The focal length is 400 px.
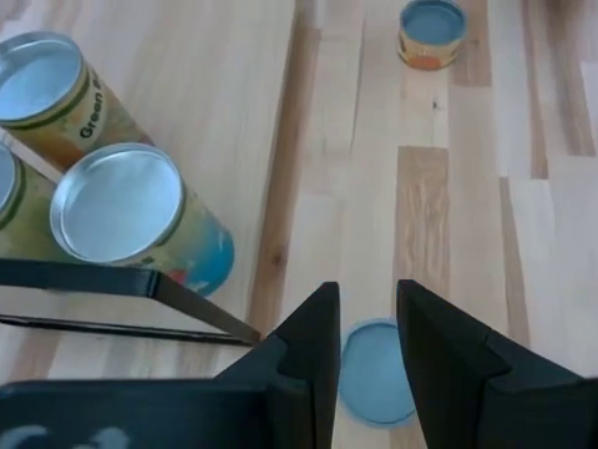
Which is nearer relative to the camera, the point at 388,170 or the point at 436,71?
the point at 388,170

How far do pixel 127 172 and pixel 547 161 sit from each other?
0.34 m

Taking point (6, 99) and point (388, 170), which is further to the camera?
point (388, 170)

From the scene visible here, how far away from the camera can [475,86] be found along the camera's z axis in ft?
1.28

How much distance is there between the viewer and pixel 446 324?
2.95 inches

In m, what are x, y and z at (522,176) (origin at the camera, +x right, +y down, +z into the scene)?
(0.200, -0.043, 0.346)

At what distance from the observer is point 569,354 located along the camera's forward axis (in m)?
0.28

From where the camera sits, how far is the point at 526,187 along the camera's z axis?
0.34 meters

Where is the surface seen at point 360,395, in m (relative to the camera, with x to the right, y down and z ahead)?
(0.038, 0.106, 0.246)

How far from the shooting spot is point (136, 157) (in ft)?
0.75

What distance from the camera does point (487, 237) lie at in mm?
328

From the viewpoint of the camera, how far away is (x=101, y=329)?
330 mm

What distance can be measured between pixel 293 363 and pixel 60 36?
28.5 cm

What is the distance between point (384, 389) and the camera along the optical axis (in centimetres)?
24.6

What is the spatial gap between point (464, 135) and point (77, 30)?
1.450ft

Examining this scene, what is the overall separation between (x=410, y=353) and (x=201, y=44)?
14.96 inches

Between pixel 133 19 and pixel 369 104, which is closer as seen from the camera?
pixel 369 104
